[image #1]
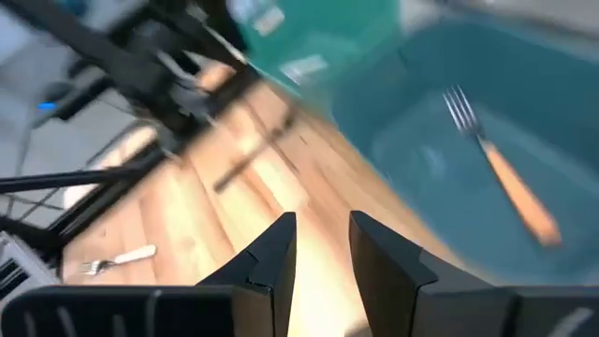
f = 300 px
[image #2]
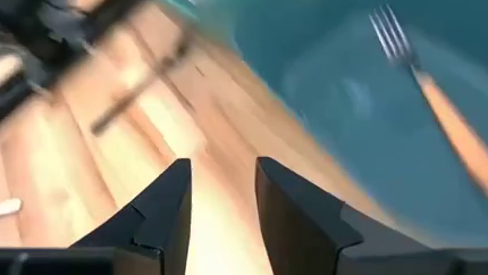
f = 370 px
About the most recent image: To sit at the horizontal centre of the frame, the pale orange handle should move left.
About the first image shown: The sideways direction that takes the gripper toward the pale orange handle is right.
